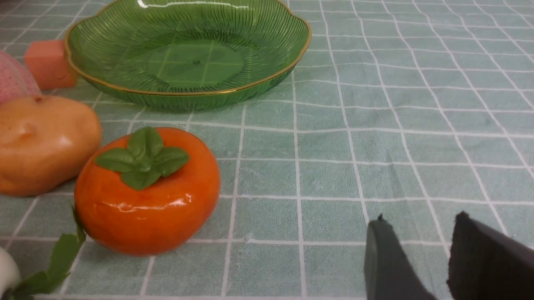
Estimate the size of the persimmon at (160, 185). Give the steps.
Physical size ≈ 8.7 cm
Edges: (82, 225), (215, 158)
Apparent size = √((215 - 82)² + (225 - 158)²) = 149 px
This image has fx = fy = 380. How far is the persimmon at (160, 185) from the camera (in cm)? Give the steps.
Distance = focal length × physical size / apparent size = 380 × 8.7 / 149 = 22.2 cm
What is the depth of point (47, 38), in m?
0.475
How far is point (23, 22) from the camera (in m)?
0.508
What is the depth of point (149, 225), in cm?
21.0
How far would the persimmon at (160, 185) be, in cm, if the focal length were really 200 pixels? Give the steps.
Distance = focal length × physical size / apparent size = 200 × 8.7 / 149 = 11.7 cm
